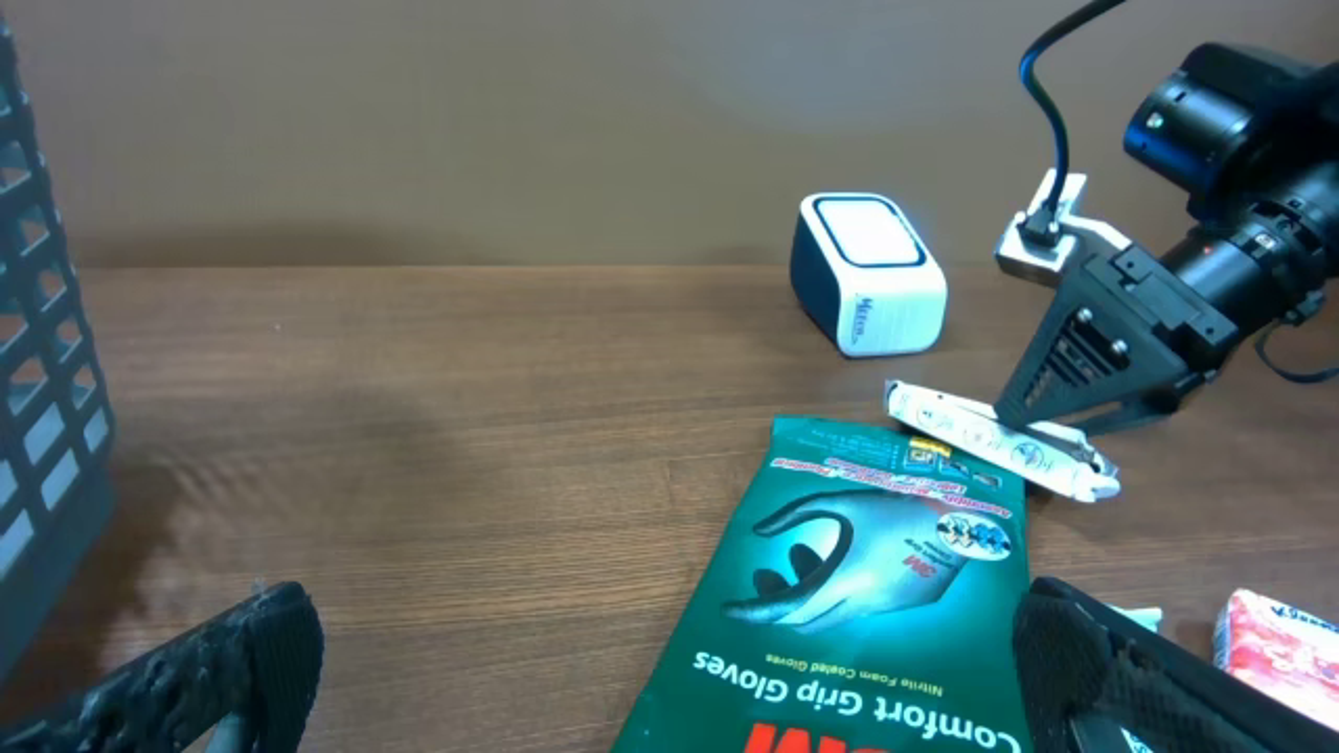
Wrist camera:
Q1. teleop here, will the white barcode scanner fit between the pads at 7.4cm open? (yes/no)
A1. No

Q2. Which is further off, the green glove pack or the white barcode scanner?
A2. The white barcode scanner

